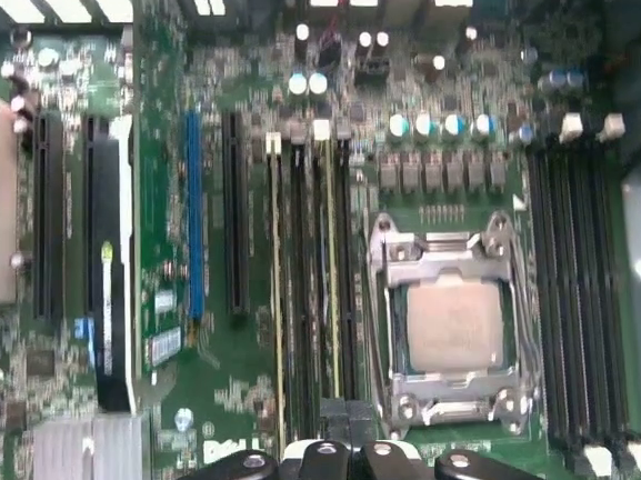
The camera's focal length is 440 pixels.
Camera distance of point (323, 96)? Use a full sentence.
The range from the camera to point (323, 96) is 20.8 centimeters.
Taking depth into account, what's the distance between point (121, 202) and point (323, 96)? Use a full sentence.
Measured in 3D, the distance from point (121, 202) to point (323, 96) is 11.4 centimeters.
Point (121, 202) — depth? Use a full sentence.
The estimated depth of point (121, 202) from the camera is 12.9 centimeters.
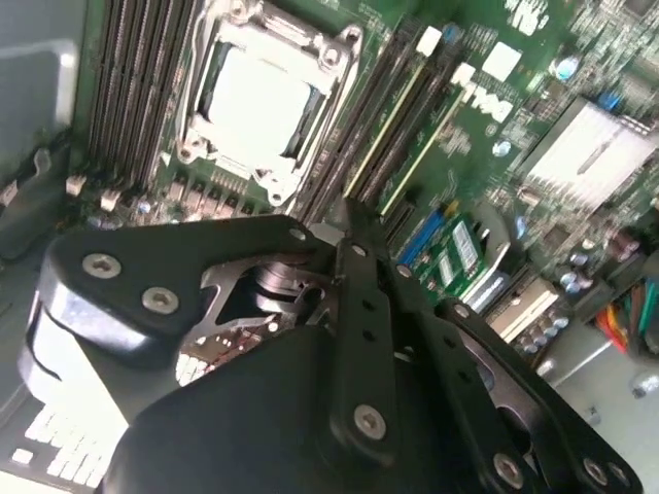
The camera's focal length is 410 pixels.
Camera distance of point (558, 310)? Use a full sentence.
The range from the camera to point (558, 310) is 25.9 centimeters.
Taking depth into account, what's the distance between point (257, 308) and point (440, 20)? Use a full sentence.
Measured in 3D, the distance from point (257, 308) to point (440, 20) is 15.4 centimeters.
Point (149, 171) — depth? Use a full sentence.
The estimated depth of point (149, 171) from the camera is 23.6 centimeters.
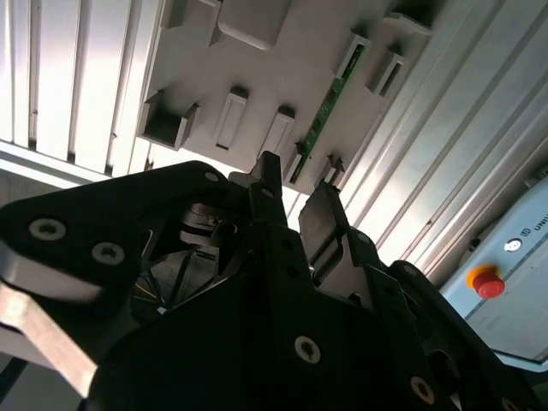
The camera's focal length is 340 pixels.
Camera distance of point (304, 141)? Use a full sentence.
The range from the camera to point (304, 141) is 33.2 centimeters.
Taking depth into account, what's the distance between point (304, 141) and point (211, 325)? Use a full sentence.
Measured in 3D, the distance from point (304, 141) to point (211, 325) is 27.9 centimeters.
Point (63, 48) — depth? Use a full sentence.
The estimated depth of point (63, 48) from the camera is 30.1 centimeters.
